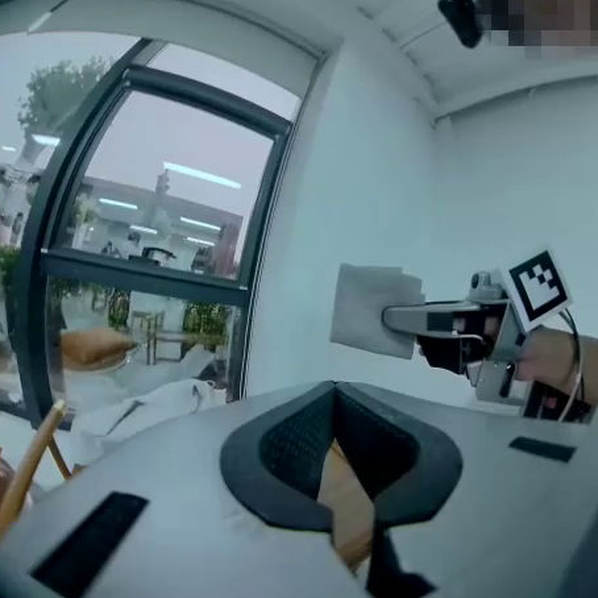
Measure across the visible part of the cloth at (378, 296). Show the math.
Physical size ≈ 10.2 cm
Endpoints: (368, 350), (385, 266)
Size in pixels = √((385 − 368)² + (350 − 266)²) = 86 px
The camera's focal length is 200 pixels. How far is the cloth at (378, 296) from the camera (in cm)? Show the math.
Depth = focal length × physical size / size in pixels = 200 × 10.2 / 86 = 23.7 cm
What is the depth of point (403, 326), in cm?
20.4
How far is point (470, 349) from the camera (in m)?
0.18
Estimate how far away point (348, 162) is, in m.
0.71
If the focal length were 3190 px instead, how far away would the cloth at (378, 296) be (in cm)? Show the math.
Depth = focal length × physical size / size in pixels = 3190 × 10.2 / 86 = 378.3 cm
